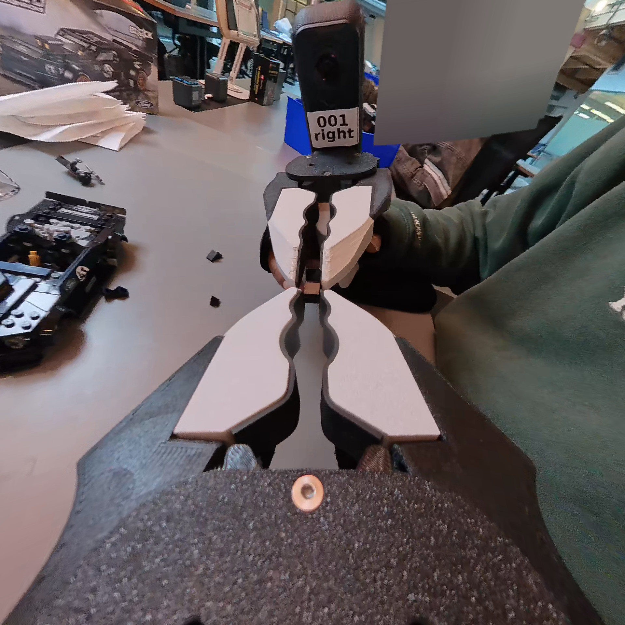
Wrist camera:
<question>In this image, is the printed set box @ (84,57) over 1 m away from the camera?</question>
<answer>no</answer>
<question>Could you figure out which of the grey tabletop @ (189,189) and the thin black sub-assembly @ (79,171) is farther away?</question>
<answer>grey tabletop</answer>
<question>what is distance of the spot at pixel (257,329) to the camera
Report lengths in m. Leave out the unit.</question>
<answer>0.097</answer>
<question>What's the range from the camera to the green sweatshirt sleeve @ (473,230) in m? Leave out the unit.</question>
<answer>0.342</answer>
<question>The spot at pixel (93,48) farther than the spot at pixel (548,302) by in m? Leave out the unit.</question>
<answer>0.208</answer>
<question>What is the depth value of the small black lego brick @ (311,289) in m? Leave out the unit.</question>
<answer>0.138</answer>
<question>Camera distance of the spot at pixel (622,482) in m? Leave out the unit.</question>
<answer>0.129</answer>
